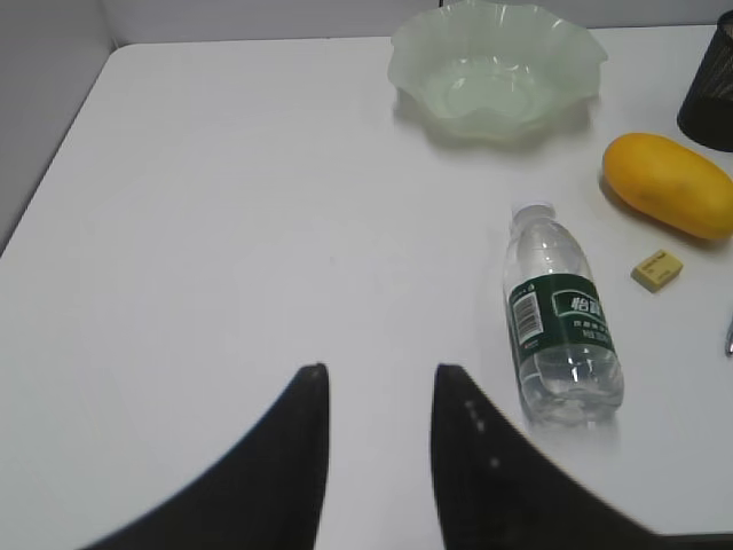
<question>Side offset from my fingertips to the smooth yellow-orange mango at (665, 180) (millimetres)? Format: JSON Positive means right.</question>
<answer>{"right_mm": 231}</answer>
<question>fingertips—the yellow eraser at (660, 268) distance (millimetres)? Format: JSON</question>
<answer>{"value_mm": 382}</answer>
<question>L/R offset to the bottle at (568, 367) from the tips (millimetres)? Format: JSON Count right as positive.</question>
<answer>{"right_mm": 116}</answer>
<question>What is the forward (approach-axis) distance from the jaw tips to the bottle at (568, 367) (millimetres)? Format: JSON</question>
<answer>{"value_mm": 193}</answer>
